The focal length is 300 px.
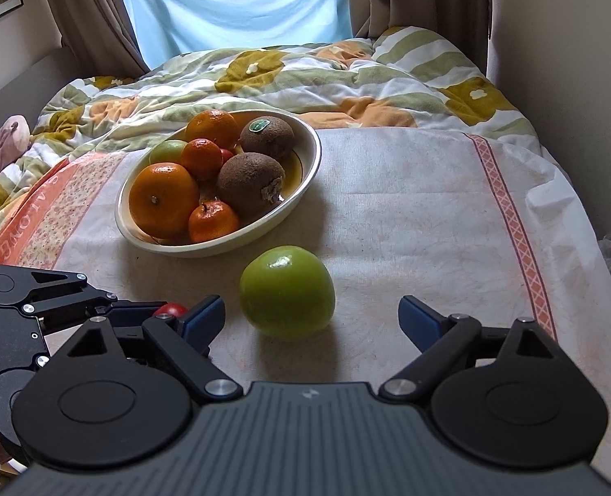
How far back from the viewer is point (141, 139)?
781 millimetres

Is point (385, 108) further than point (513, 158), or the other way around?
point (385, 108)

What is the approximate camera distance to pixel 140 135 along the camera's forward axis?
0.793 meters

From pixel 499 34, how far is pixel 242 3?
117.4 cm

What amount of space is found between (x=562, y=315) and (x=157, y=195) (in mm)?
313

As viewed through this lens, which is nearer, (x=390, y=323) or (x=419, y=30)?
(x=390, y=323)

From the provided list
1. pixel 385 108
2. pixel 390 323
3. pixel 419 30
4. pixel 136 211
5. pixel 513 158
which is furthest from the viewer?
pixel 419 30

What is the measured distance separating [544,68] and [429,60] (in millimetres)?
403

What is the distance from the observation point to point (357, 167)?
280mm

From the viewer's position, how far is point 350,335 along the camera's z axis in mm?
184

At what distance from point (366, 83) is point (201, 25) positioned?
42.80 inches

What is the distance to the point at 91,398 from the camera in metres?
0.046

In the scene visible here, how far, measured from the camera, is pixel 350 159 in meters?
0.289

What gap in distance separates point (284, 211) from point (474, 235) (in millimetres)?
149

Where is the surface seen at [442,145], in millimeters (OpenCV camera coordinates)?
(144, -106, 284)

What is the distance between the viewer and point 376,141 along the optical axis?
303 millimetres

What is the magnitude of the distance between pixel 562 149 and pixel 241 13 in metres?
1.466

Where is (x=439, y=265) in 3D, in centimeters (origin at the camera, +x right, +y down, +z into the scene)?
(9.6, 1.4, 20.4)

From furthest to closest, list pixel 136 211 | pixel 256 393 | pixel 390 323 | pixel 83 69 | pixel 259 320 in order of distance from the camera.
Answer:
pixel 83 69 → pixel 136 211 → pixel 390 323 → pixel 259 320 → pixel 256 393

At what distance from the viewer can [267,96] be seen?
2.526 feet

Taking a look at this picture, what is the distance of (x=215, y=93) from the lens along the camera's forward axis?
33.93 inches

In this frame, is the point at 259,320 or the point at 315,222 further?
the point at 315,222

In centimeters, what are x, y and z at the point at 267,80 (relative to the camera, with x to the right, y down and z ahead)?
(-11.1, -48.2, 78.5)
